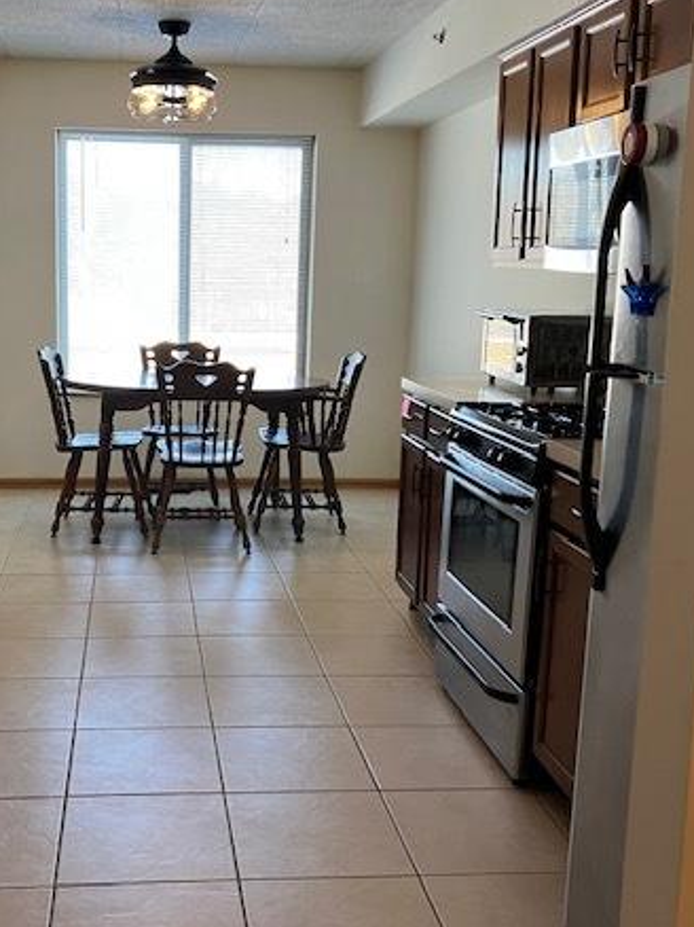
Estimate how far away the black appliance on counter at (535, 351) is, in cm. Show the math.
Endpoints: (480, 351), (587, 351)
Physical span: about 34.3 cm
Span in the image = 587 - 480 = 107 px
Focal length: about 1110 px
Distance from the camera = focal length * physical span / span in the image = 1110 * 34.3 / 107 = 355.8 cm
